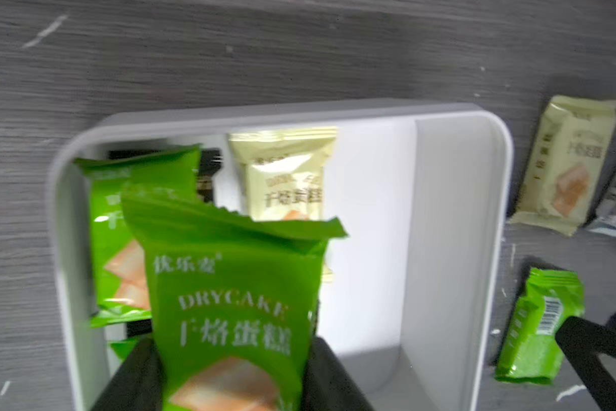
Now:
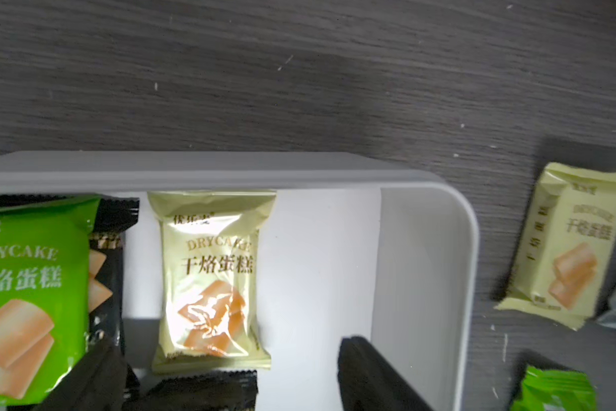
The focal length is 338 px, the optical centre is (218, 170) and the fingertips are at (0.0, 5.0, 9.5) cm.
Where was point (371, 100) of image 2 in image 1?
[408, 50]
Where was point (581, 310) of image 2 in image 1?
[576, 217]
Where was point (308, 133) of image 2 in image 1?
[357, 82]
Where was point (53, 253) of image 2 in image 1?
[171, 192]
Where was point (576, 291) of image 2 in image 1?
[572, 202]
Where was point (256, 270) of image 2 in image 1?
[323, 200]
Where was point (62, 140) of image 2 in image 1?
[153, 102]
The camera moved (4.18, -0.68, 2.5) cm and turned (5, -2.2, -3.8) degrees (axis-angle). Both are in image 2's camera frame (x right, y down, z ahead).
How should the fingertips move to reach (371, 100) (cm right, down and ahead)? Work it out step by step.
Match in image 1: (408, 50)
Lens distortion: small
Without the rotation = (408, 50) rotated by (-5, 2.2, 3.8) degrees = (427, 93)
Parallax in x = 427 − 371 = 56 px
Pixels from centre = 427 − 218 = 209 px
Depth = (focal length × move right − pixels from centre × move ahead) ÷ parallax = (338 × 4.18 − 209 × 2.5) ÷ 56 = (1412.84 − 522.5) ÷ 56 = 890.34 ÷ 56 = 15.9 cm
Right of the camera ≈ 7.2 cm
Down from the camera ≈ -3.1 cm
From the fingertips = (right, down, depth) − fingertips = (7.2, -3.1, 15.9) − (0.0, 5.0, 9.5) = (7.2, -8.1, 6.4) cm
Would closing now pinch that exact spot? no
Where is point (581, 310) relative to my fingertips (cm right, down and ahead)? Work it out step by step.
Match in image 1: (576, 217)
Lens distortion: small, but non-square pixels can throw off triangulation
Depth by eye ≈ 17.9 cm
Right of the camera ≈ 19.3 cm
Down from the camera ≈ 7.0 cm
From the fingertips = (right, down, depth) − fingertips = (19.3, 7.0, 17.9) − (0.0, 5.0, 9.5) = (19.3, 2.0, 8.4) cm
Would closing now pinch that exact spot? no
